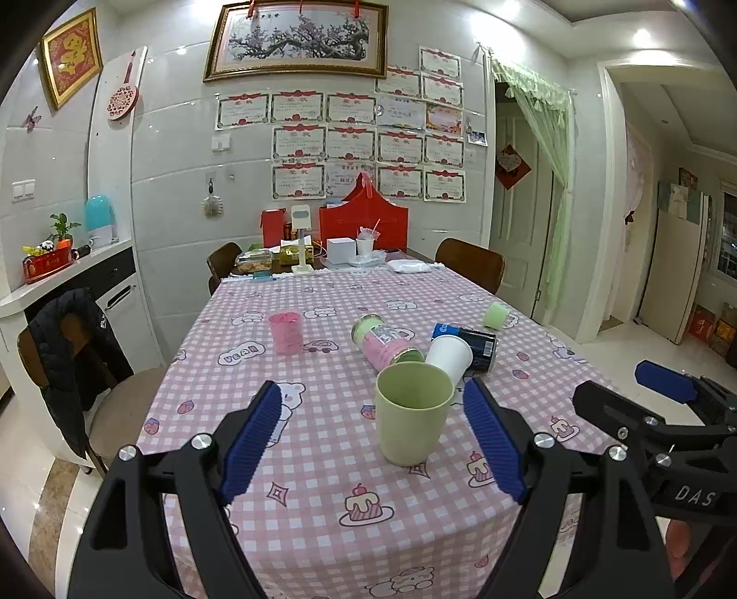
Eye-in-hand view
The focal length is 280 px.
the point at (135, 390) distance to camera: 75 centimetres.
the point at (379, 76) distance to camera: 114 centimetres.
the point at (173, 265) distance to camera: 125 centimetres.
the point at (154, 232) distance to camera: 115 centimetres.
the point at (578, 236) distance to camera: 183 centimetres.
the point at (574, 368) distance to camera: 45 centimetres.
